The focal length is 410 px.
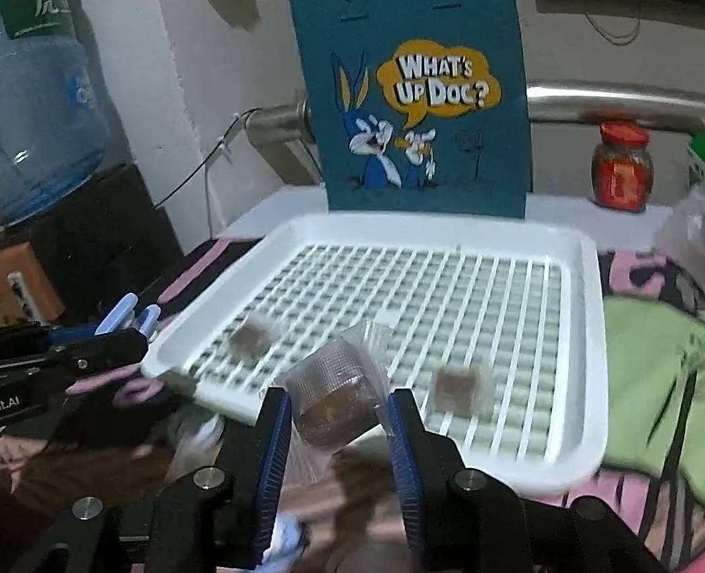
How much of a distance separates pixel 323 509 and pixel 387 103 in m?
0.421

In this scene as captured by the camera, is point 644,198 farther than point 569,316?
Yes

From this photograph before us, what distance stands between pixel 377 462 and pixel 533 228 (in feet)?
0.814

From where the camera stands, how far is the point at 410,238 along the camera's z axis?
0.399 metres

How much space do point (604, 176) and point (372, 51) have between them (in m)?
0.309

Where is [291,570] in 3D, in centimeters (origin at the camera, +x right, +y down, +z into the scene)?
(-3.0, 14.4, 17.1)

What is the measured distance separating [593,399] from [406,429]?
0.148 meters

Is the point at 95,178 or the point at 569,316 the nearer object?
the point at 569,316

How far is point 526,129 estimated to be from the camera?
38.8 cm

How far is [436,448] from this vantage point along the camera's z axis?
0.294 ft

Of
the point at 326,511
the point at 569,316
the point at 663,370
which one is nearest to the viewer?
the point at 326,511

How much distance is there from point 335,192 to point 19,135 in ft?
1.377

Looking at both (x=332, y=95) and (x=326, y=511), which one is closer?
(x=326, y=511)

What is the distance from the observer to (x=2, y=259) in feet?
1.290

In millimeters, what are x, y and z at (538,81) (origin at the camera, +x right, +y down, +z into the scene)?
(243, -264, 445)

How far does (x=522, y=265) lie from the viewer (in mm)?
343

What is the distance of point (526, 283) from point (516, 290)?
0.013 meters

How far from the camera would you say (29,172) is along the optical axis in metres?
0.371

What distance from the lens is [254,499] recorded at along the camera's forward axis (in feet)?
0.234

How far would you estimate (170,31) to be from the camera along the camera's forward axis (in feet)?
1.458

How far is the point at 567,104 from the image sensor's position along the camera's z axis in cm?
43.0

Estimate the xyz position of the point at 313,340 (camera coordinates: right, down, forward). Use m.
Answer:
(-0.029, 0.041, 0.307)

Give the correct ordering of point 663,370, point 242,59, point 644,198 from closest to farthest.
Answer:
1. point 663,370
2. point 644,198
3. point 242,59
